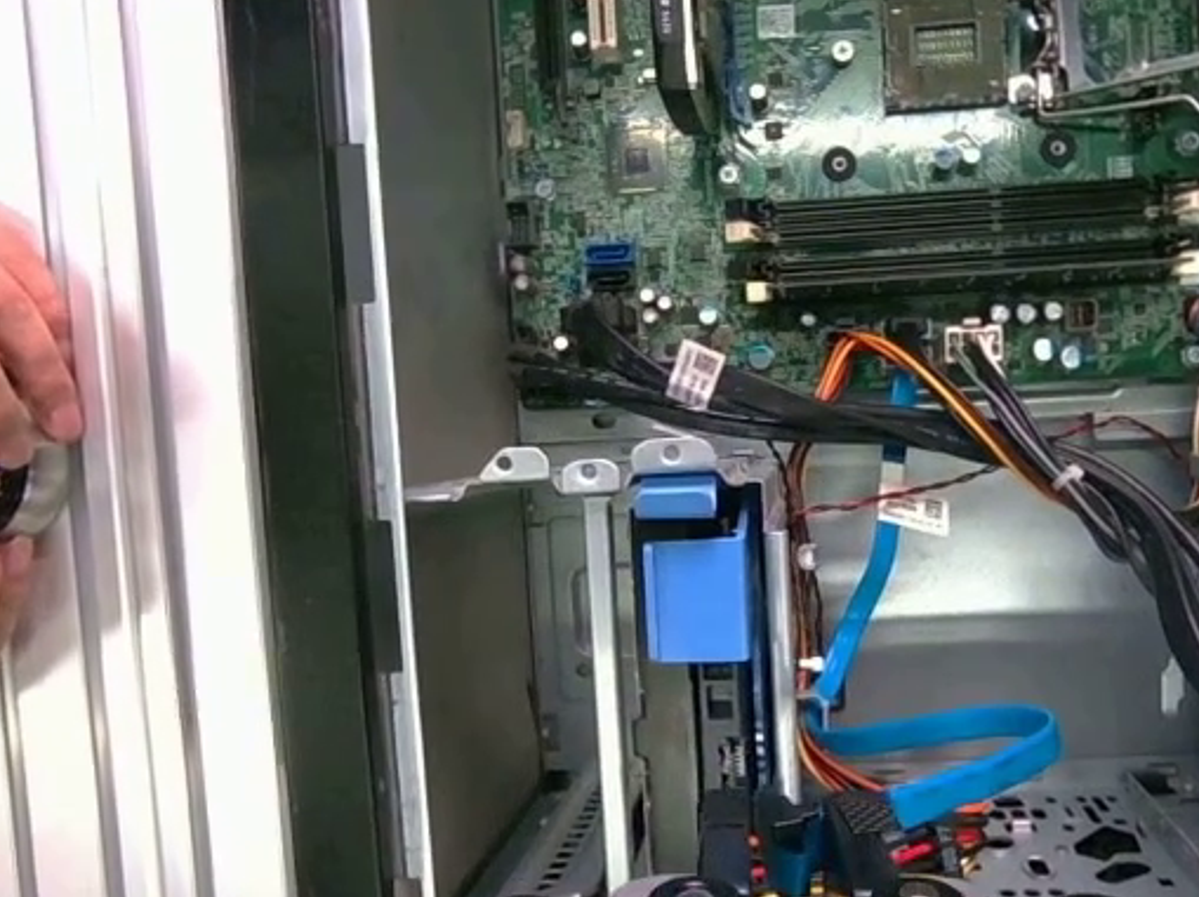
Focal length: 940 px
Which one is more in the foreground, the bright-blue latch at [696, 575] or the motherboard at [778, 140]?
The bright-blue latch is nearer.
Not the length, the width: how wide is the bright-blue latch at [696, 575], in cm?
Approximately 2.4 cm.
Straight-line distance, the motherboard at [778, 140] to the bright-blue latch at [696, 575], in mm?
Roughly 192 mm.
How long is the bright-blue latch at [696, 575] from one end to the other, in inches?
Around 1.6 in long.
